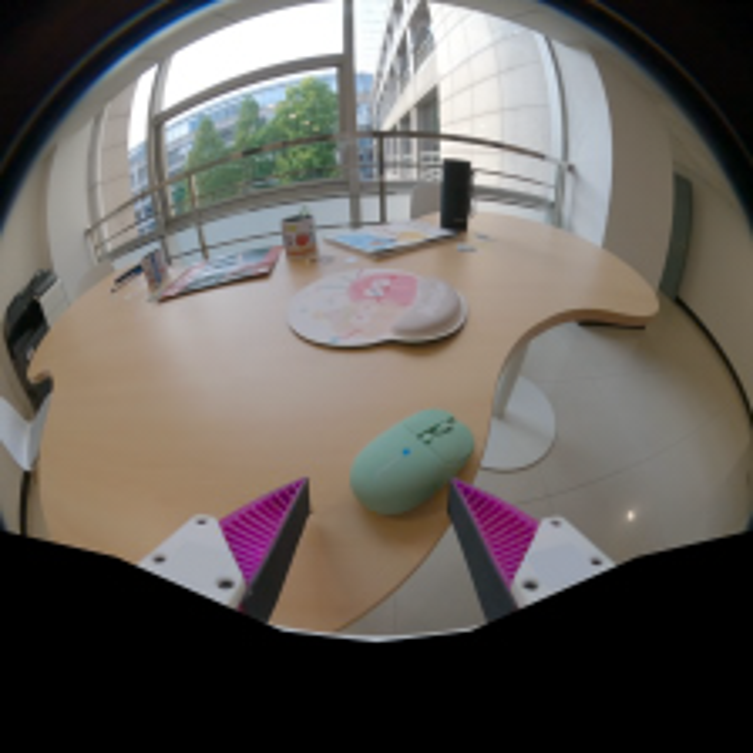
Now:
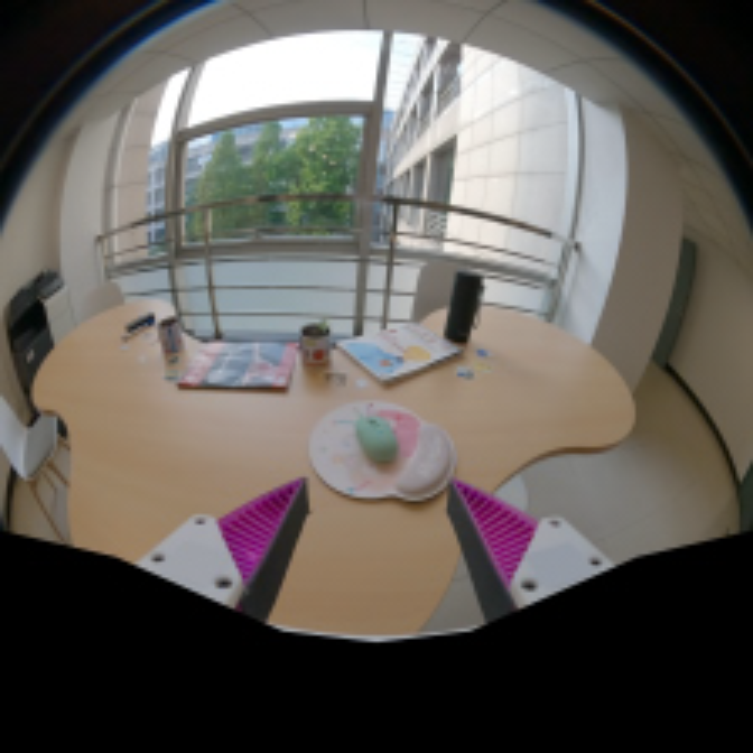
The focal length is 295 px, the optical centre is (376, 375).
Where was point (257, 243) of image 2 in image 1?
[245, 198]
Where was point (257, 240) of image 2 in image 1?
[245, 194]
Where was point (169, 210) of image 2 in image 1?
[154, 184]
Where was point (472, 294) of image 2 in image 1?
[464, 178]
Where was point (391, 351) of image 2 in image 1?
[382, 235]
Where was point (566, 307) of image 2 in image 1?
[569, 228]
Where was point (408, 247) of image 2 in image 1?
[399, 177]
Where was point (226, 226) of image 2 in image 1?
[213, 187]
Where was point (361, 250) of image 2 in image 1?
[351, 187]
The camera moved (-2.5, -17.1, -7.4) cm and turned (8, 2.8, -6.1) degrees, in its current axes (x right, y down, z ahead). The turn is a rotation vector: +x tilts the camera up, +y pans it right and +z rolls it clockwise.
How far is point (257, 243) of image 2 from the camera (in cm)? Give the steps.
Same point in image 1: (245, 198)
Lens distortion: too large to triangulate
Depth by eye: about 181.5 cm
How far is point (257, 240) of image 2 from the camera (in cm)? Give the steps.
Same point in image 1: (245, 194)
Lens distortion: too large to triangulate
Depth by eye: about 180.2 cm
